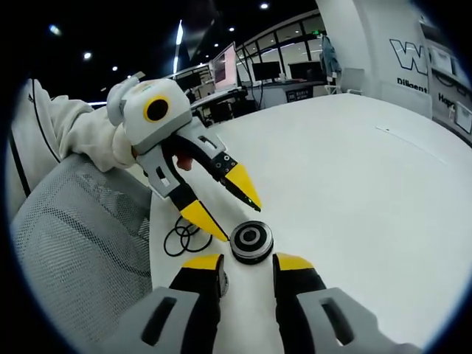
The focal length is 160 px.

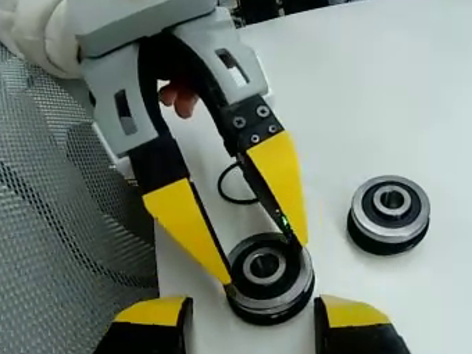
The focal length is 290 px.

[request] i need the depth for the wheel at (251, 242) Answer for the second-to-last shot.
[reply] Maybe 135 millimetres.
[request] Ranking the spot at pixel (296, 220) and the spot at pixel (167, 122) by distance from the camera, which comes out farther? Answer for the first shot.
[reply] The farther one is the spot at pixel (296, 220).
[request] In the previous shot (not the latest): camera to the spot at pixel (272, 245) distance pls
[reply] Around 138 millimetres.
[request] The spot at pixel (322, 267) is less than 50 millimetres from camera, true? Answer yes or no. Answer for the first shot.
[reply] no
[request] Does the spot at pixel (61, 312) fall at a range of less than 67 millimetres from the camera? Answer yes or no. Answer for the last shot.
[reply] no
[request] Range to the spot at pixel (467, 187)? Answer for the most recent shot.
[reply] Close to 140 millimetres.
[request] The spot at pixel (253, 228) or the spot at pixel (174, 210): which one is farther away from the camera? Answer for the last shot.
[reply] It's the spot at pixel (253, 228).
